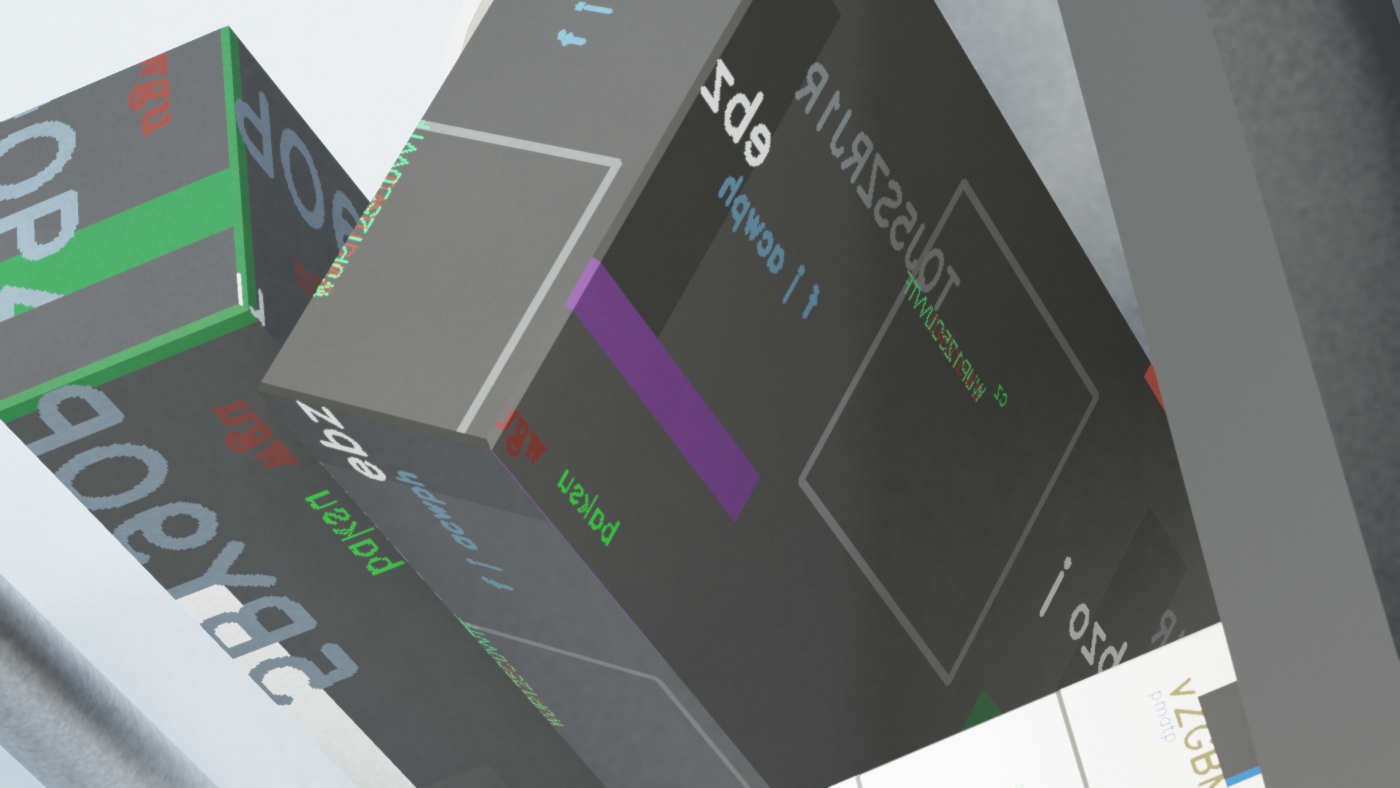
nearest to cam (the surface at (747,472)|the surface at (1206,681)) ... surface at (1206,681)
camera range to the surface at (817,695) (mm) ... 537
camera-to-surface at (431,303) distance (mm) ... 491
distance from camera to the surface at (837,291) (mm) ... 524
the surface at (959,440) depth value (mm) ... 552
